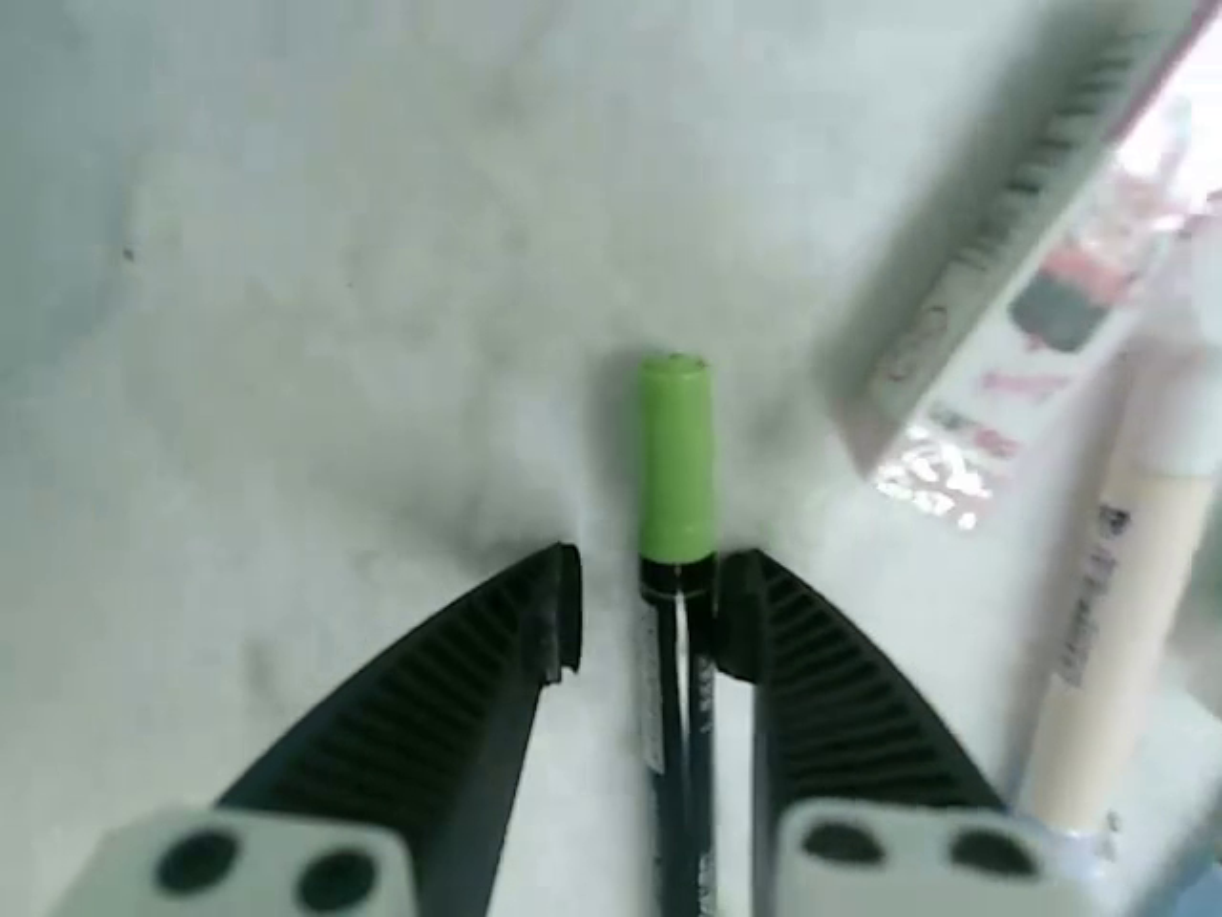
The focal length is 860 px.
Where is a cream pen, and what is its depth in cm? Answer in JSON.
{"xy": [1108, 614], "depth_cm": 12.8}
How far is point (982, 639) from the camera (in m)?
0.139
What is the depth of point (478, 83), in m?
0.106
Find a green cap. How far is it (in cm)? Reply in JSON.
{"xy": [673, 457], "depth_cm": 12.2}
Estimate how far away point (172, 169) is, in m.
0.110
